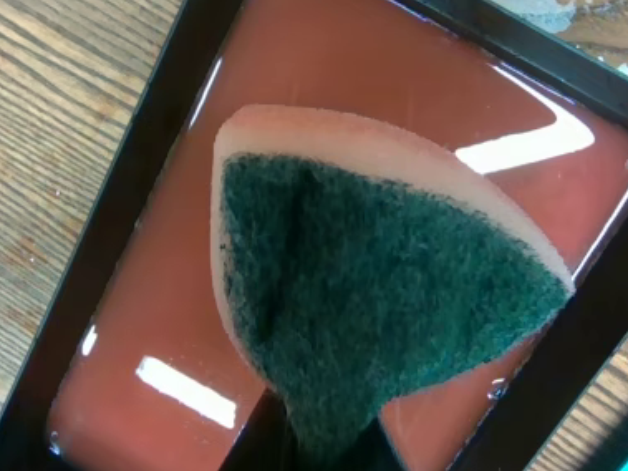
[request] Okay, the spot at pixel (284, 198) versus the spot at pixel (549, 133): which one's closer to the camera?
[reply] spot at pixel (284, 198)
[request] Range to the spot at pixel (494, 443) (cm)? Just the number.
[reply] 22.3
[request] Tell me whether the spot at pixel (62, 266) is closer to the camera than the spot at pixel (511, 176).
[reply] No
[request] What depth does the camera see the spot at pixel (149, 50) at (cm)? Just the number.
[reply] 22.2
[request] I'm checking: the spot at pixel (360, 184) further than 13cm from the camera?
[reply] No
